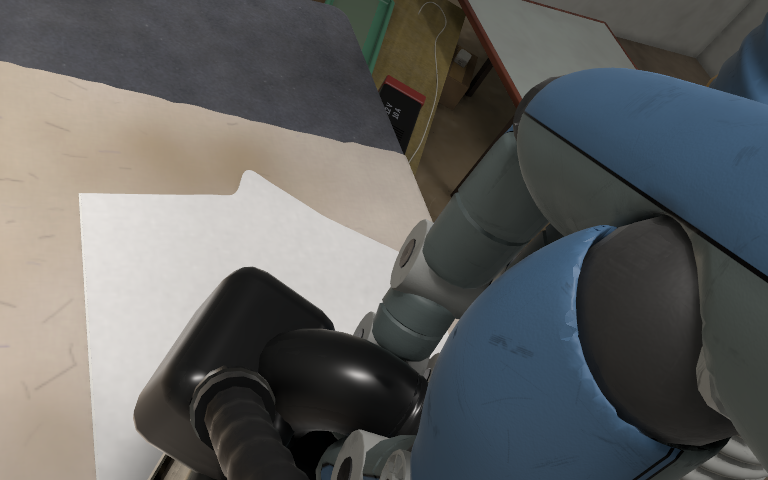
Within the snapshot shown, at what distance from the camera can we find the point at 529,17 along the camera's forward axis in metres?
2.034

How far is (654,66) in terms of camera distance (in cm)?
323.2

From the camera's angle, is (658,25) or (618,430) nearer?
(618,430)

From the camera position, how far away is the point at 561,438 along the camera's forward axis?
11.9 centimetres

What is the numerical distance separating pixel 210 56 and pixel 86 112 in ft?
0.437

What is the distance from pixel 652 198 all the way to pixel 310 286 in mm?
386

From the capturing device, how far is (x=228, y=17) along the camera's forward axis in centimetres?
64.0

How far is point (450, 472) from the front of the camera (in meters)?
0.140

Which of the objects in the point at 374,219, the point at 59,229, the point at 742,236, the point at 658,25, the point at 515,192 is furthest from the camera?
the point at 658,25

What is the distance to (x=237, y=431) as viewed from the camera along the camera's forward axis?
0.582 ft

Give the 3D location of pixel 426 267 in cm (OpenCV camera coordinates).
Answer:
(1.4, 0.9, 23.7)

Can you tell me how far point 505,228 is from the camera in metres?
0.213

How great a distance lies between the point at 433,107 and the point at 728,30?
92.73 inches

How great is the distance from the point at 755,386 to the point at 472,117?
222.3cm

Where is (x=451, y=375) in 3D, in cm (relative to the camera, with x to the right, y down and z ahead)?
(1.3, 2.6, 13.7)

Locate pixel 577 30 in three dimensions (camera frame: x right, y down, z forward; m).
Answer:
(0.582, -0.630, 2.136)

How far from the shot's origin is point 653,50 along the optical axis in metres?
3.348

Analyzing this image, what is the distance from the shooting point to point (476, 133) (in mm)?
2217

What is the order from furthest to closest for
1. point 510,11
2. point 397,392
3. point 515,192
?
point 510,11, point 397,392, point 515,192

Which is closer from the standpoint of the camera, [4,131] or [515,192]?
[515,192]

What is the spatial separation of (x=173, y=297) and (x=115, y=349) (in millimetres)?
50

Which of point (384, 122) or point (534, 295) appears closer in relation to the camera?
point (534, 295)

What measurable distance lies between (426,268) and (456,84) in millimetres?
2002
